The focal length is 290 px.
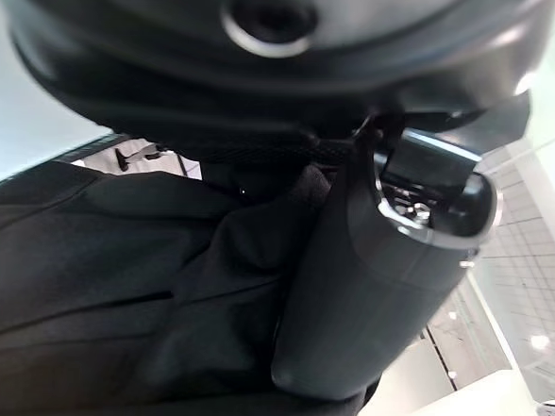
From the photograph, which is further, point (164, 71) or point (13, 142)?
point (13, 142)

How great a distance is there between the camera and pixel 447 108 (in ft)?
0.192

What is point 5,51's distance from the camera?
0.536 ft

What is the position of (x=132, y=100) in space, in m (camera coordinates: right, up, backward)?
(-0.033, 0.024, -0.069)

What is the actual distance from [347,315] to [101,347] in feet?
0.361

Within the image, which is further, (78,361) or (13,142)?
(13,142)

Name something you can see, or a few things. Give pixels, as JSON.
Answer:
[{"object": "cloth", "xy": [125, 285]}]

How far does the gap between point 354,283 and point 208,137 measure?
2.23 inches

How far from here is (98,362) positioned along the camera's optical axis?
4.92 inches

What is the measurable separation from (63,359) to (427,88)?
6.43 inches

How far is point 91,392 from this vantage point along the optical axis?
120mm

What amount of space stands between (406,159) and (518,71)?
1.10 inches

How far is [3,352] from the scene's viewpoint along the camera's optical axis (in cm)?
12.1

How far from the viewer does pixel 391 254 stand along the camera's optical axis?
62mm

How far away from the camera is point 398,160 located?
0.234 feet

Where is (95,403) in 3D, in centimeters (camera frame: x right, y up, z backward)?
(-7.4, -8.0, -11.8)

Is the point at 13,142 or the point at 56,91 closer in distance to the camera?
the point at 56,91

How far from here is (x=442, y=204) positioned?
6.5 centimetres
